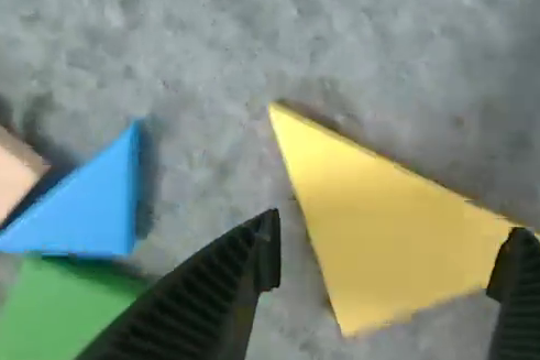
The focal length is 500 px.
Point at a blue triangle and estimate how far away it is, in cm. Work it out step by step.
Position in the image: (84, 216)
Edges: (59, 184), (115, 255)
Span in pixels = √((115 - 59)² + (255 - 184)²) = 90 px
Actual span ≈ 2.2 cm
Depth = focal length · actual span / span in pixels = 500 · 2.2 / 90 = 12.2 cm
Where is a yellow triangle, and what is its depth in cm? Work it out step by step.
Position in the image: (401, 246)
Edges: (329, 293), (394, 163)
Span in pixels = √((394 - 329)² + (293 - 163)²) = 145 px
Actual span ≈ 4.0 cm
Depth = focal length · actual span / span in pixels = 500 · 4.0 / 145 = 13.8 cm
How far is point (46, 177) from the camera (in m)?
0.127
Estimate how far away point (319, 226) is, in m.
0.131
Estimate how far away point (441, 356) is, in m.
0.159
